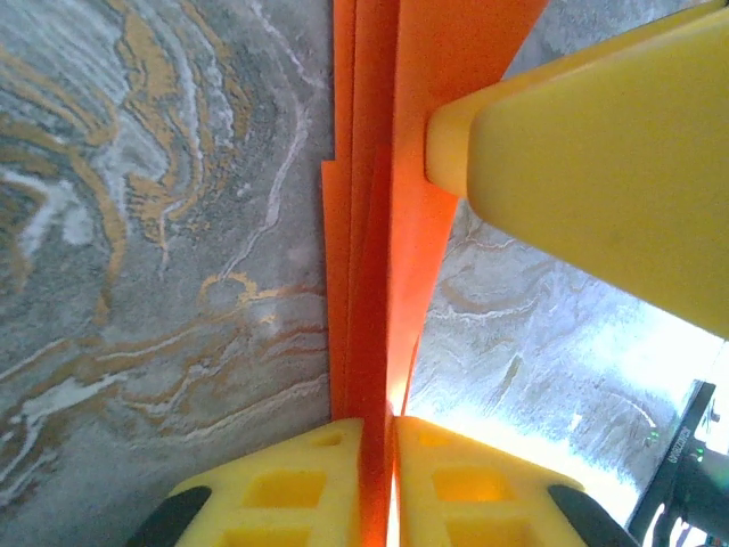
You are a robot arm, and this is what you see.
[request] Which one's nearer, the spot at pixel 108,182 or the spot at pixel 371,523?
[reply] The spot at pixel 108,182
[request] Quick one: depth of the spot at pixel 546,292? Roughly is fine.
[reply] 6in
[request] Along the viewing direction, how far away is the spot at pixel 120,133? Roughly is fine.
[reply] 2in
